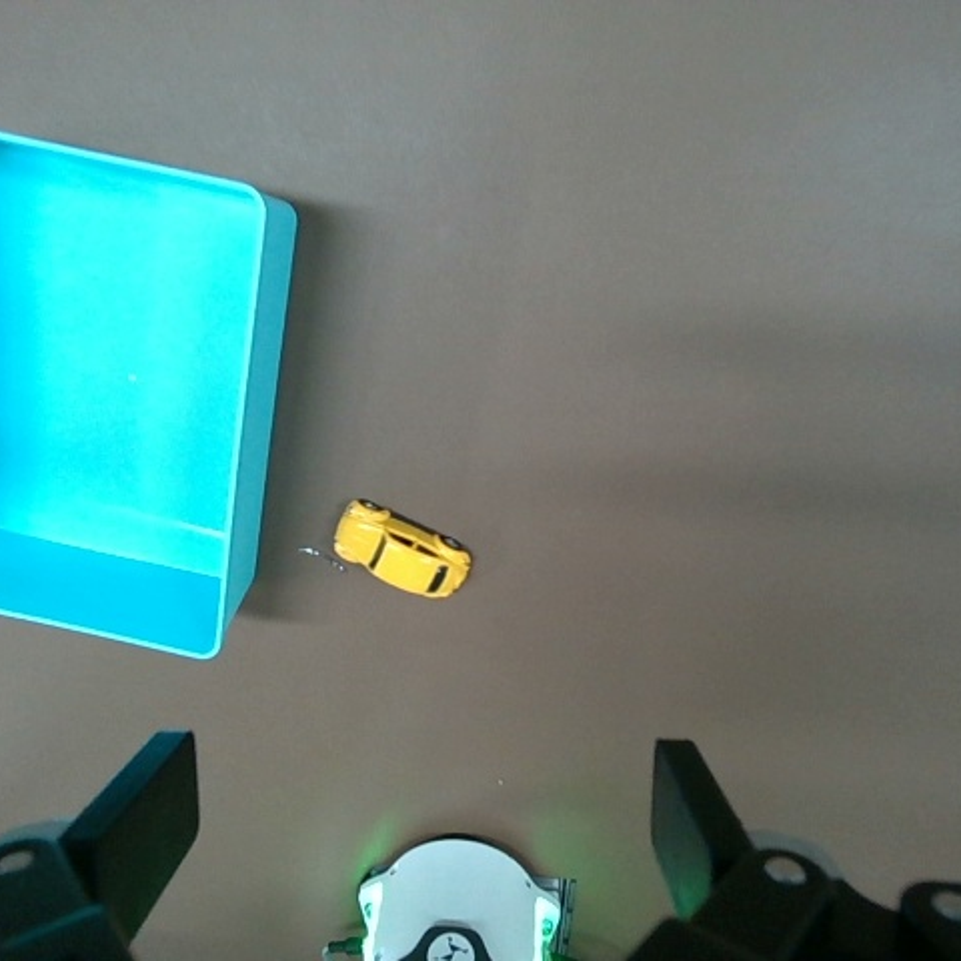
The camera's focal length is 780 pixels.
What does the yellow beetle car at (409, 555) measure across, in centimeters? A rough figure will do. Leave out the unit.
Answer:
5
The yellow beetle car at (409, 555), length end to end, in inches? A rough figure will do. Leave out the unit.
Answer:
4
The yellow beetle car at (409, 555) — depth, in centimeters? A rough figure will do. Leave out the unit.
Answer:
59
